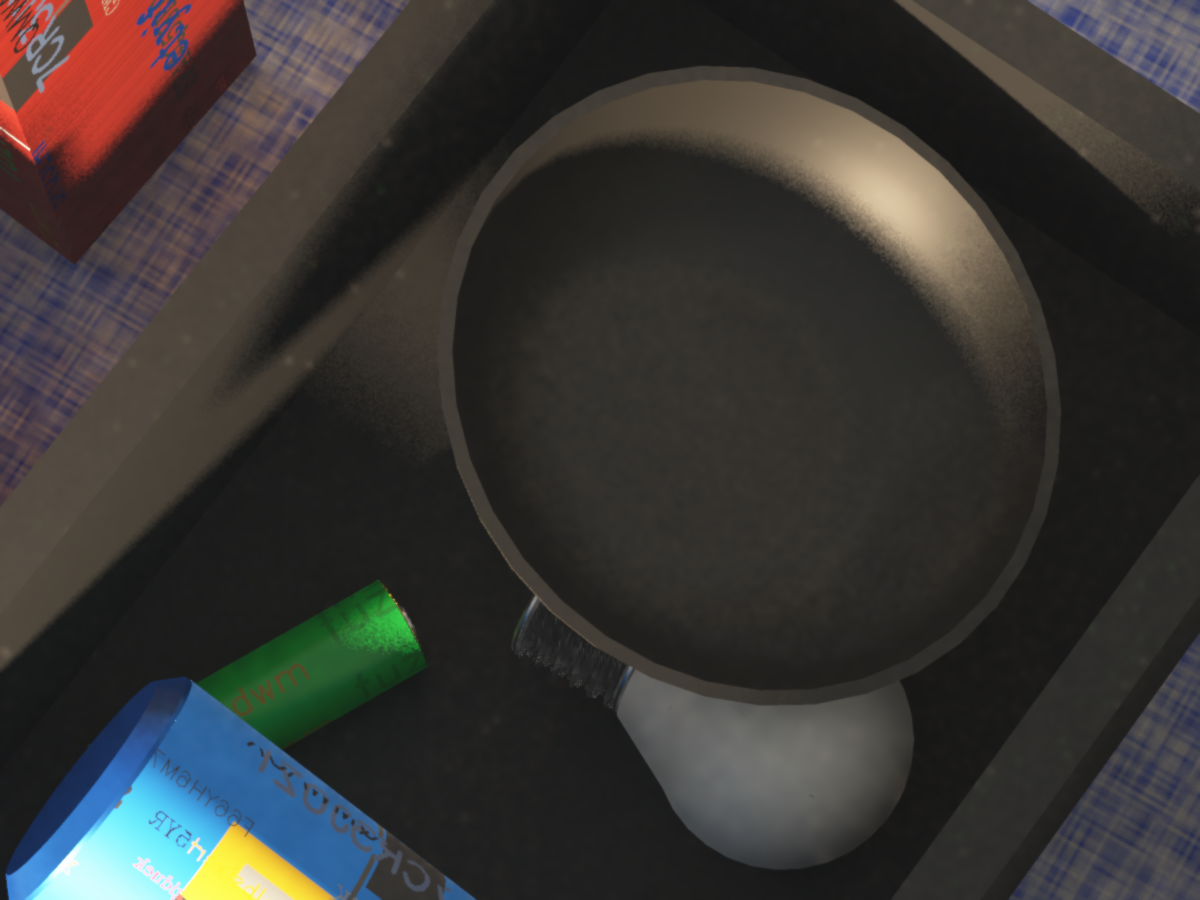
The depth at the point at (x=404, y=14) is 86 cm.
The camera sees the bowl at pixel (x=749, y=386) at a depth of 87 cm.
Measured point to point, the bowl at pixel (x=749, y=386) and the point at (x=450, y=32) are 9 cm apart.
From where the picture was taken, the point at (x=450, y=32) is about 86 cm away.
Measured from the camera, the point at (x=900, y=681) is 89 cm away.
distance from the point at (x=1192, y=889) to the point at (x=404, y=14) is roughly 24 cm
